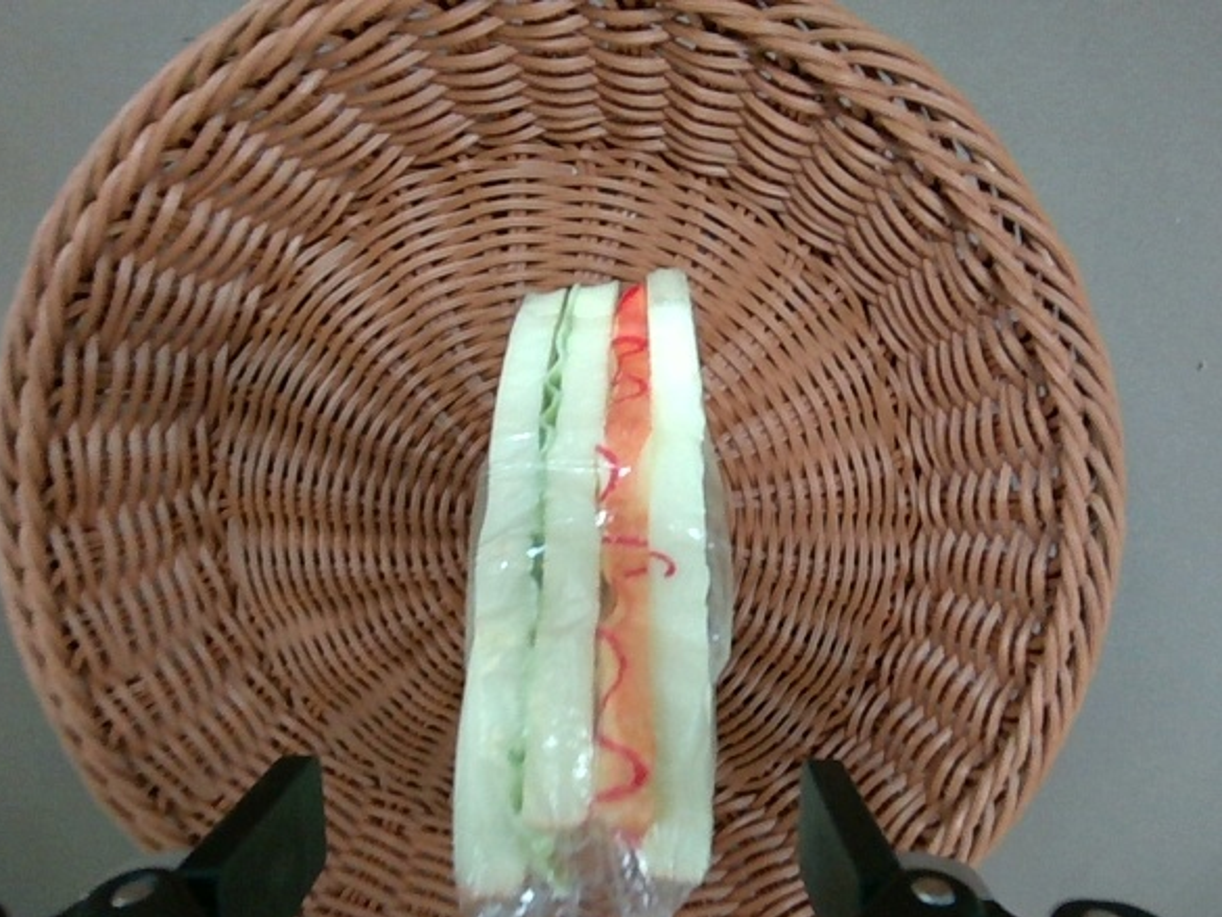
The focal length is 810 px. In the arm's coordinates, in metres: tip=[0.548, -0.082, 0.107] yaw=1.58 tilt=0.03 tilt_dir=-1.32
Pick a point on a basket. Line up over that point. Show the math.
Basket: at (207, 420)
Where the gripper would land: (567, 771)
Gap right in the picture ≈ -0.118 m
Gap up in the picture ≈ 0.066 m
Picture right, in the arm's axes = (cos(yaw), sin(yaw)) = (cos(1.58), sin(1.58)) = (-0.009, 1.000)
Picture up, in the arm's axes = (-sin(yaw), cos(yaw)) = (-1.000, -0.009)
Move = gap right × picture right + gap up × picture up = -0.118 × (-0.009, 1.000) + 0.066 × (-1.000, -0.009) = (-0.065, -0.119) m
Target = tip + move = (0.548, -0.082) + (-0.065, -0.119) = (0.483, -0.201) m
Distance to move = √((-0.065)² + (-0.119)²) = 0.136 m
Lined up already (within 0.02 m)? 0.136 ≥ 0.02, so no
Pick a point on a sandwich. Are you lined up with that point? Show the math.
Sandwich: at (594, 604)
Where the gripper would land: (567, 771)
Gap right in the picture ≈ 0.005 m
Gap up in the picture ≈ 0.034 m
Picture right, in the arm's axes = (cos(yaw), sin(yaw)) = (cos(1.58), sin(1.58)) = (-0.009, 1.000)
Picture up, in the arm's axes = (-sin(yaw), cos(yaw)) = (-1.000, -0.009)
Move = gap right × picture right + gap up × picture up = 0.005 × (-0.009, 1.000) + 0.034 × (-1.000, -0.009) = (-0.034, 0.005) m
Target = tip + move = (0.548, -0.082) + (-0.034, 0.005) = (0.514, -0.077) m
Distance to move = √((-0.034)² + 0.005²) = 0.034 m
Lined up (within 0.02 m)? 0.034 ≥ 0.02, so no
